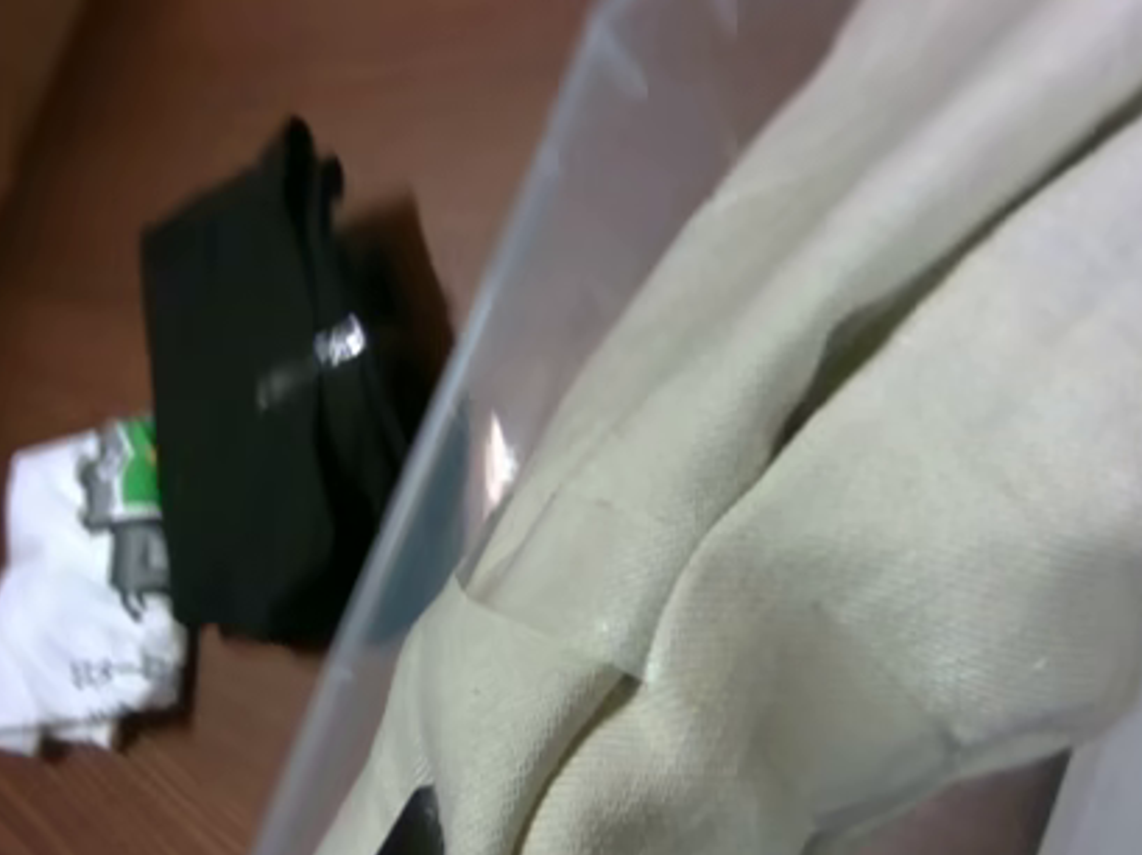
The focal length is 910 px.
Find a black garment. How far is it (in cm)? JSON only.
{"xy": [288, 414], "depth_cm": 42.4}
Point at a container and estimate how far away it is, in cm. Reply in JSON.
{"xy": [691, 65], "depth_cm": 27.3}
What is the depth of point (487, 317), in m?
0.263
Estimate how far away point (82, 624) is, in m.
0.498
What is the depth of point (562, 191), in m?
0.268
